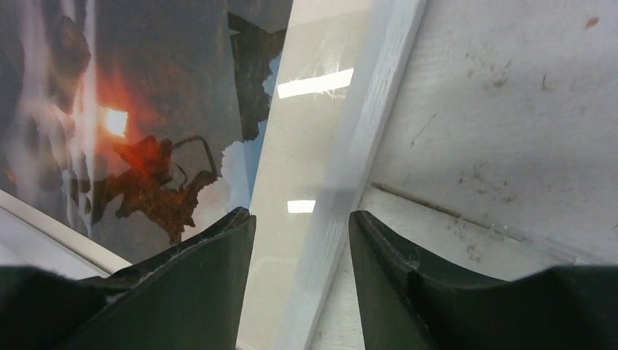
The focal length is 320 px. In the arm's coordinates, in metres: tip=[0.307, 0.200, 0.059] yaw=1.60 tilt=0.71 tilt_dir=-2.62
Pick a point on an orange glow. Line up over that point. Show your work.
Orange glow: at (116, 117)
Where the gripper would land: (334, 182)
Error right in the image ≈ -0.187 m
Error up in the image ≈ 0.035 m
Image right, in the arm's axes = (cos(yaw), sin(yaw)) = (cos(1.60), sin(1.60)) = (-0.029, 1.000)
Image up, in the arm's axes = (-sin(yaw), cos(yaw)) = (-1.000, -0.029)
Move = error right × image right + error up × image up = -0.187 × (-0.029, 1.000) + 0.035 × (-1.000, -0.029) = (-0.030, -0.188) m
Goal = tip + move = (0.307, 0.200) + (-0.030, -0.188) = (0.277, 0.012) m
Length of the move = √((-0.030)² + (-0.188)²) = 0.190 m
Lined up before moving (within 0.02 m)? 0.190 ≥ 0.02, so no
